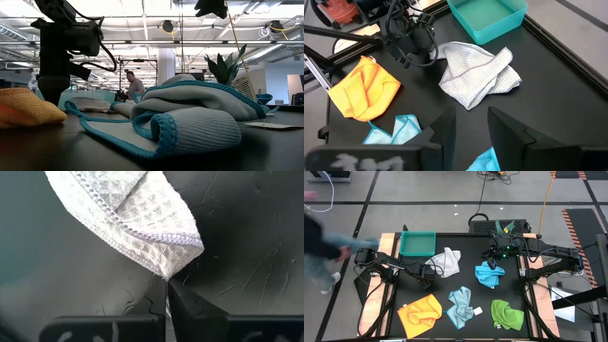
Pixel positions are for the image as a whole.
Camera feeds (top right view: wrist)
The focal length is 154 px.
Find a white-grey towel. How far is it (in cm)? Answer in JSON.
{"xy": [477, 78], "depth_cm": 42.2}
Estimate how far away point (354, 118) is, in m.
0.480
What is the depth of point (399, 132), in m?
0.397
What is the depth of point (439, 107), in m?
0.435
